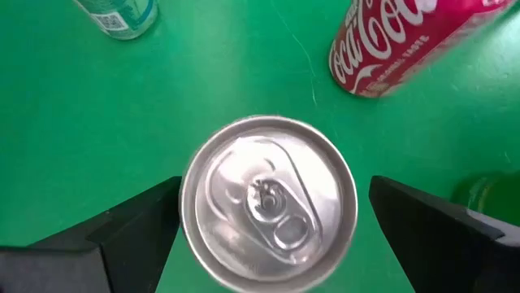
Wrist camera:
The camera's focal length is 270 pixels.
**An arrow drawn on the photo from the red can @ 396,33 to the green sprite can @ 123,17 points which way horizontally, right or left?**
left

**Which side of the green sprite can @ 123,17 would I tap, right or left as seen in the image, to move it farther from the red can @ 396,33?**
right

